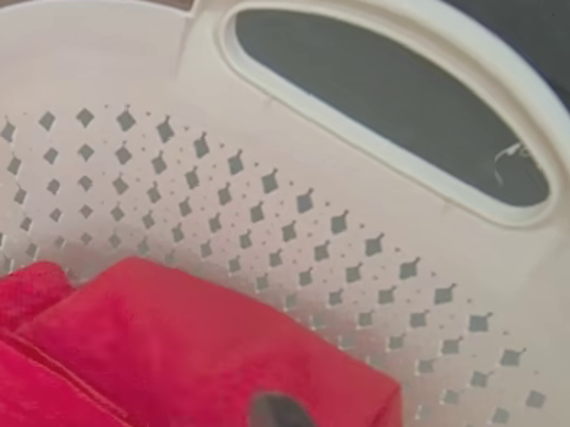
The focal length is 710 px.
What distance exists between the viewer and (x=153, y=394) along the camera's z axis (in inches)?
8.65

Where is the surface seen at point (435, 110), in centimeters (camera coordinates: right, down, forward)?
(7.6, -5.2, 40.5)

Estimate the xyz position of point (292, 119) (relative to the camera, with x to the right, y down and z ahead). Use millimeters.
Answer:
(1, -26, 207)

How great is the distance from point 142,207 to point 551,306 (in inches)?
5.07

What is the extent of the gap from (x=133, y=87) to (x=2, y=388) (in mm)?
100

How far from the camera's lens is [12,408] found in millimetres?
198

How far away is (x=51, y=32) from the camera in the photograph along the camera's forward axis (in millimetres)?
193

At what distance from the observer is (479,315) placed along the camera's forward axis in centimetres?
21.1

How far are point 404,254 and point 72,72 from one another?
0.359ft

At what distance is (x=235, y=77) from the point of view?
205mm

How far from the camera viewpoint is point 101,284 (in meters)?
0.232

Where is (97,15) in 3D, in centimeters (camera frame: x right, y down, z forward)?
(-5.1, -5.4, 19.4)

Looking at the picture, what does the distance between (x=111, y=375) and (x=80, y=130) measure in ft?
0.260

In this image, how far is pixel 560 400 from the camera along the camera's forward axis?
0.197 meters

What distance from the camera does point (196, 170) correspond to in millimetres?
231

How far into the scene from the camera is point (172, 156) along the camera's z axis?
229 millimetres

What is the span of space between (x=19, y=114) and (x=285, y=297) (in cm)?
10.8
